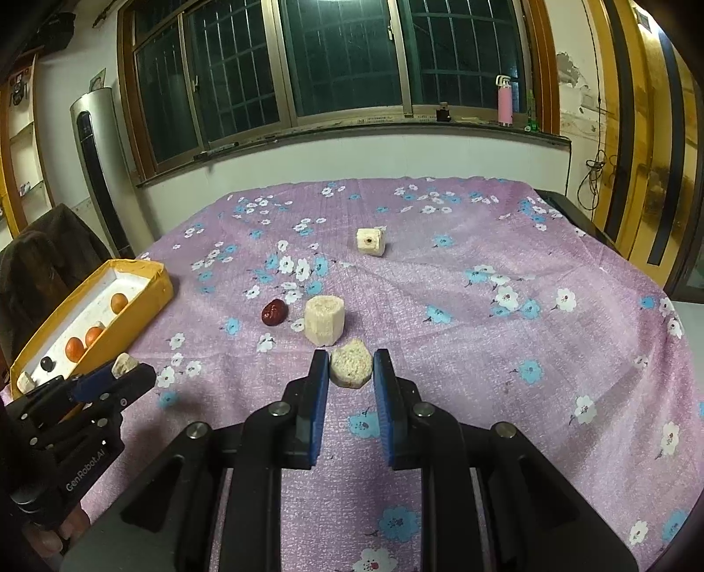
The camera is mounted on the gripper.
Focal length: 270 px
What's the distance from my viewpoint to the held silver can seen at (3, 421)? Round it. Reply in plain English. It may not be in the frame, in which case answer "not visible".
not visible
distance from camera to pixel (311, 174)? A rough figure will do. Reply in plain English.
Pixel (311, 174) lies at roughly 1227 mm from the camera.
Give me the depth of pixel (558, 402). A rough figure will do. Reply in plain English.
In this image, the depth of pixel (558, 402) is roughly 134 mm.
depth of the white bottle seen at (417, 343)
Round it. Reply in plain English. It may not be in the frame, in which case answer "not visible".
not visible
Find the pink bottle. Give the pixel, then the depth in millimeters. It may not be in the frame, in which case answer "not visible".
(505, 106), 780 mm
